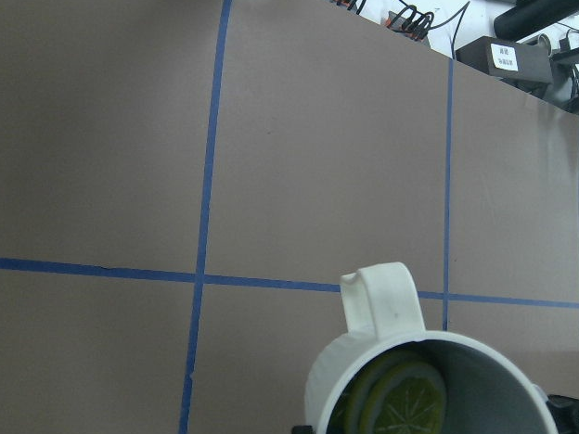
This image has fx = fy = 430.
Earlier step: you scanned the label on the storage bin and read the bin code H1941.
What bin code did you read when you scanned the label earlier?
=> Bin code H1941
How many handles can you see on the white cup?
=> You can see one handle on the white cup.
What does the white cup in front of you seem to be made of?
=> It seems to be made of a smooth, hard material such as ceramic or plastic.
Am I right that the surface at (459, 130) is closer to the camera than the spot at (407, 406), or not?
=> No.
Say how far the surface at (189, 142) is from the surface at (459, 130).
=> 46.7 centimeters.
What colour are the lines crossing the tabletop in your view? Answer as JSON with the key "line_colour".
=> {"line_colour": "blue"}
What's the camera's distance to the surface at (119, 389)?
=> 42.2 centimeters.
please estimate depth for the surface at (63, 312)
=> 40.5 centimeters.
